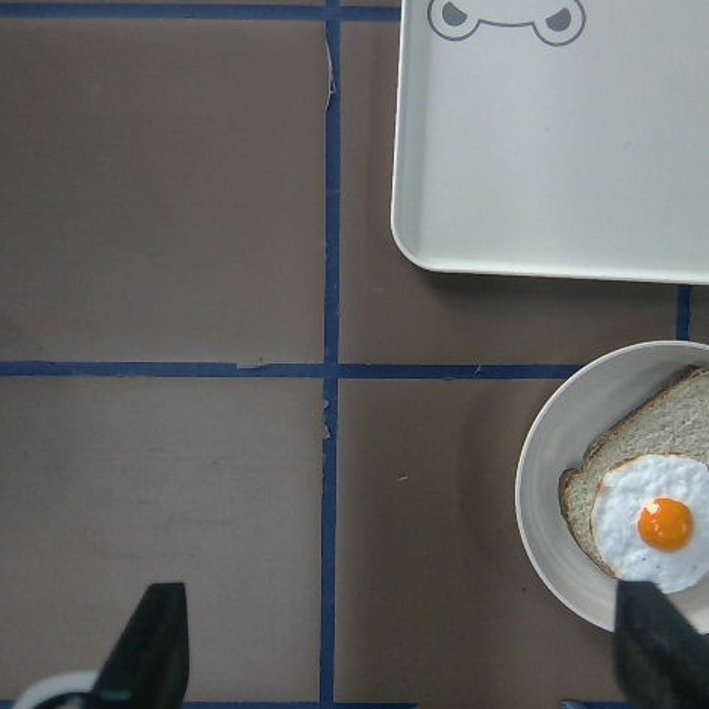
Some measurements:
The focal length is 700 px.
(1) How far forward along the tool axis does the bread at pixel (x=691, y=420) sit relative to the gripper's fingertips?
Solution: 11.9 in
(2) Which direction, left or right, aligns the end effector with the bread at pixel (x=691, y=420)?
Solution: Right
